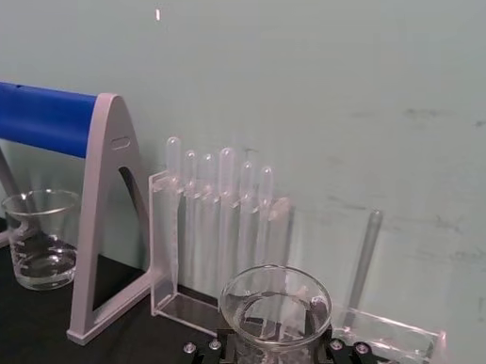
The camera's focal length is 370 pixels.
Depth difference? the surface at [89, 342] vs. the surface at [438, 182]. Use a full sentence. -> The additional distance from the camera to the surface at [89, 342], beyond the surface at [438, 182], is 7.2 cm.
So which is further, the surface at [152, 59] or the surface at [367, 216]? Use a full sentence. -> Of the surface at [152, 59] and the surface at [367, 216], the one farther from the camera is the surface at [152, 59].
Calculate the distance from the surface at [367, 216] to the surface at [427, 315]. Use a full sentence. -> The surface at [367, 216] and the surface at [427, 315] are 12.7 cm apart.
Tell me how far it is between the surface at [217, 127] and the surface at [113, 361]. Reply in plain English. -> Straight-line distance, the surface at [217, 127] to the surface at [113, 361]: 28.7 cm.
what is distance of the surface at [427, 315] to the camera
Tell me briefly. -> The surface at [427, 315] sits 38.7 cm from the camera.
